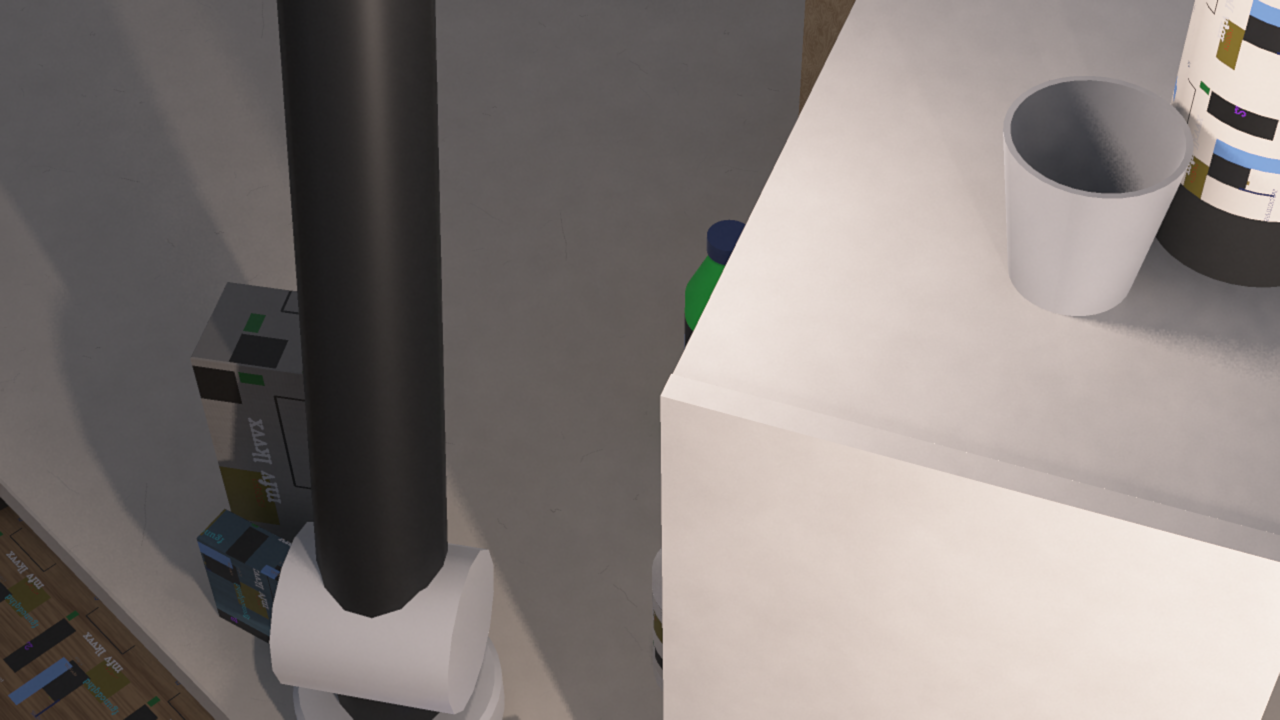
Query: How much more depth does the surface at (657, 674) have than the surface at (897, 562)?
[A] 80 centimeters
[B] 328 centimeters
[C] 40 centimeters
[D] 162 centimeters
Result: [C] 40 centimeters
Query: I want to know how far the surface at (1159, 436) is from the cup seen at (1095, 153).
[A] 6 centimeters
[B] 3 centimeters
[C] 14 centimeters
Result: [C] 14 centimeters
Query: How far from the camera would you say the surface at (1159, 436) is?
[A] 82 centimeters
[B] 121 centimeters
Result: [A] 82 centimeters
